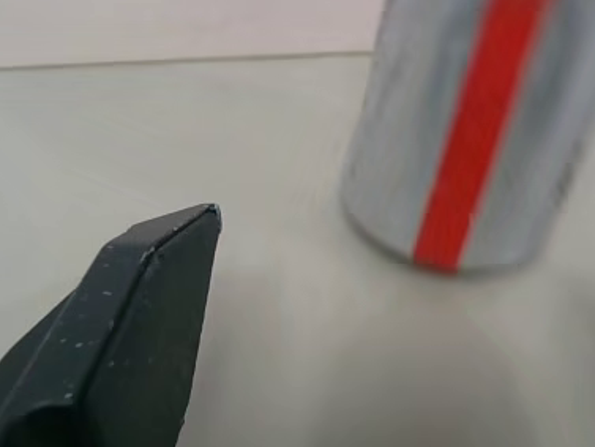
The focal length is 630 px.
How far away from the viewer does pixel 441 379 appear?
11.9 centimetres

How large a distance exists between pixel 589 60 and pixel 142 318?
84 millimetres

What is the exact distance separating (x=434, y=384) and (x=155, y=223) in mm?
62

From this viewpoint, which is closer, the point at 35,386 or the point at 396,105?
the point at 35,386

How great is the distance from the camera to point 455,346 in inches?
4.88

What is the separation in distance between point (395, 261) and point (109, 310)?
3.30 inches

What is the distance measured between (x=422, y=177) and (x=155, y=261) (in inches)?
2.47

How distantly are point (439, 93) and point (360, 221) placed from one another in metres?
0.039

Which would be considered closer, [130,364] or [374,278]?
[130,364]

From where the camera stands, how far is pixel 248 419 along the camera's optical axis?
0.378ft

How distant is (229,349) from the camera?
12.7 cm

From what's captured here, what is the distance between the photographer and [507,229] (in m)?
0.126

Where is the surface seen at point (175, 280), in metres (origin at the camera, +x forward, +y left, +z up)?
(0.083, 0.016, -0.007)

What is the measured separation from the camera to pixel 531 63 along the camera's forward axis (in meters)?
0.101

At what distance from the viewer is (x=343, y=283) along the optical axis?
138 millimetres

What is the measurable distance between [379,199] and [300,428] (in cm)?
4.8

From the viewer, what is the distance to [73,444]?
6.3 centimetres

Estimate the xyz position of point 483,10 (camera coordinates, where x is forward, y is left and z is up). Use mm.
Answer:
(97, -30, 35)

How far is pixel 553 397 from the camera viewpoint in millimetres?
114

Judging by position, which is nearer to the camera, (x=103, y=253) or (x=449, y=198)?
(x=103, y=253)

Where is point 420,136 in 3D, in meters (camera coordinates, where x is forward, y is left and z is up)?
(0.117, -0.023, 0.017)
